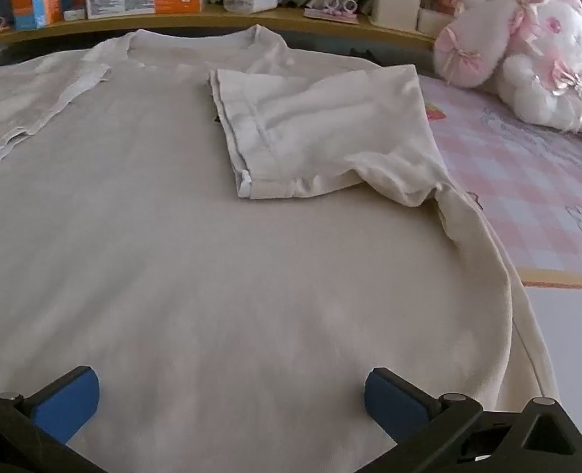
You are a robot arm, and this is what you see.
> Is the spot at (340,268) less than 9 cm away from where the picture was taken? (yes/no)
No.
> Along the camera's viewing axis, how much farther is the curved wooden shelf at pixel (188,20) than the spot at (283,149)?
~15.8 cm.
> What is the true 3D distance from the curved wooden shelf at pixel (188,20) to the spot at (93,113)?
~20.5 cm.
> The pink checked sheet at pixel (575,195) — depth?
~29.8 cm.
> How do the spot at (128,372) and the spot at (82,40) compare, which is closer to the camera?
The spot at (128,372).
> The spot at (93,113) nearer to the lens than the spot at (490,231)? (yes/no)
No.
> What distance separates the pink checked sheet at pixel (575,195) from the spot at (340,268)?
~25.7 cm.
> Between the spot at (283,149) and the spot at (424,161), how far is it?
~9.3 cm.
